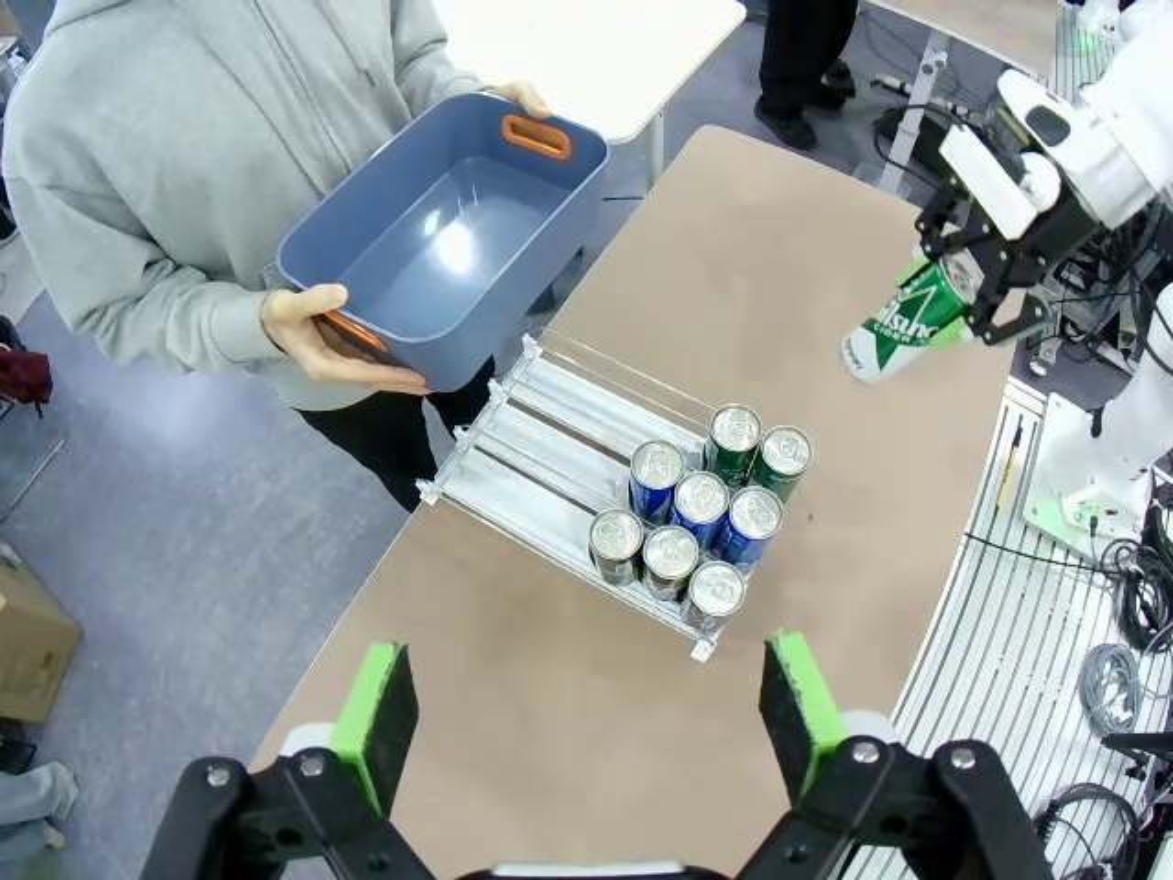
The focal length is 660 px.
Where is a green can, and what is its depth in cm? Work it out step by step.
Position in the image: (783, 453)
Endpoints: (760, 445), (803, 473)
Size in pixels = √((803 − 760)² + (473 − 445)²) = 51 px
Real size ≈ 5.0 cm
Depth = focal length × real size / size in pixels = 660 × 5.0 / 51 = 64.7 cm
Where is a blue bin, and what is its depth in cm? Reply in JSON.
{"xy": [466, 215], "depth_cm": 64.8}
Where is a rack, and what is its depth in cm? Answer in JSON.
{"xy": [539, 462], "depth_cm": 77.7}
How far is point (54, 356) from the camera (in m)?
2.073
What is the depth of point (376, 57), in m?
0.570
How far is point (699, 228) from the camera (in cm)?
91.8
